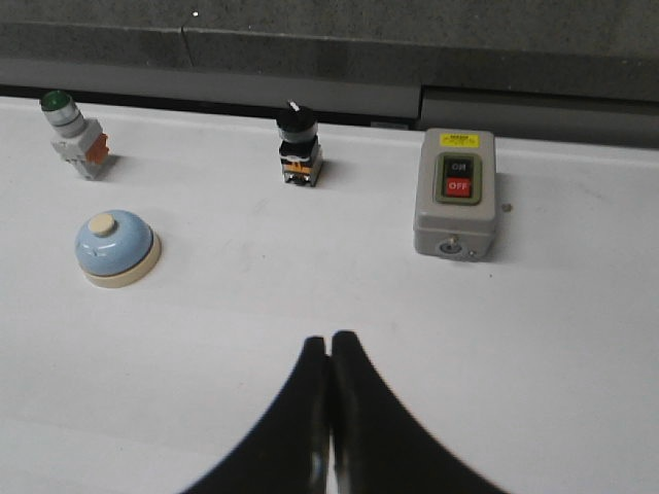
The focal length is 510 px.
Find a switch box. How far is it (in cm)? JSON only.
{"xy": [456, 195], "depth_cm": 37.7}
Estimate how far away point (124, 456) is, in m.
0.325
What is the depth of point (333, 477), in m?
0.093
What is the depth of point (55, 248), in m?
0.441
